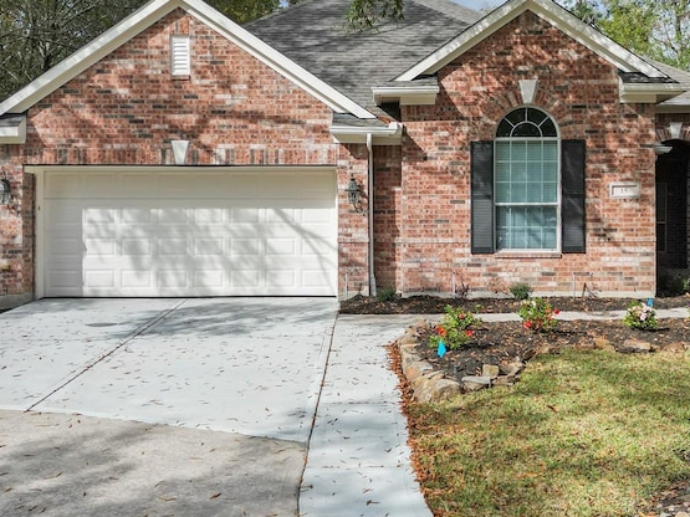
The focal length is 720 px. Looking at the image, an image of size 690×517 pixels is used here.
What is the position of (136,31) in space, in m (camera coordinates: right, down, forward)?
(-3.32, -3.63, 11.48)

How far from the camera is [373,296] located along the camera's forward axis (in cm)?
1165

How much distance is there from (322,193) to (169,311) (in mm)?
3147

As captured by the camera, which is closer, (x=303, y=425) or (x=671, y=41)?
(x=303, y=425)

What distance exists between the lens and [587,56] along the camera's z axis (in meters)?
11.2

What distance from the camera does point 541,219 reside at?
11564mm

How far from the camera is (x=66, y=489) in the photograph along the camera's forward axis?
4.64 m

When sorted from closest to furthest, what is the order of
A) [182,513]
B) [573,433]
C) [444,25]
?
[182,513] < [573,433] < [444,25]

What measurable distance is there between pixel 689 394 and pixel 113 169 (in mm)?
9339

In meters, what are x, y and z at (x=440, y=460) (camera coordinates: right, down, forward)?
(0.66, 1.37, 4.94)

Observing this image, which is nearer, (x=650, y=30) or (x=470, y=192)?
(x=470, y=192)

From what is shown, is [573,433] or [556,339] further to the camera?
[556,339]

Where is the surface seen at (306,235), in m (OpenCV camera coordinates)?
(-0.64, -0.40, 12.20)

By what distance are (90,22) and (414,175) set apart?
1199 centimetres

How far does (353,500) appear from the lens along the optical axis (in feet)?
14.5

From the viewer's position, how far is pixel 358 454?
5.17 m

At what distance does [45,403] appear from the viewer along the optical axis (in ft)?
21.3

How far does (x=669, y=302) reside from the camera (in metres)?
11.2

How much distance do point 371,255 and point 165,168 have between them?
12.0 feet

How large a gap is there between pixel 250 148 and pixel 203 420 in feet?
21.1

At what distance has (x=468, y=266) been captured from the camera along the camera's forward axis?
11.6 m

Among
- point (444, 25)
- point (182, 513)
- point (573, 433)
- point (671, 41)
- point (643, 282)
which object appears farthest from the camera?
point (671, 41)

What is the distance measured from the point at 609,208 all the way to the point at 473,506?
8253 millimetres
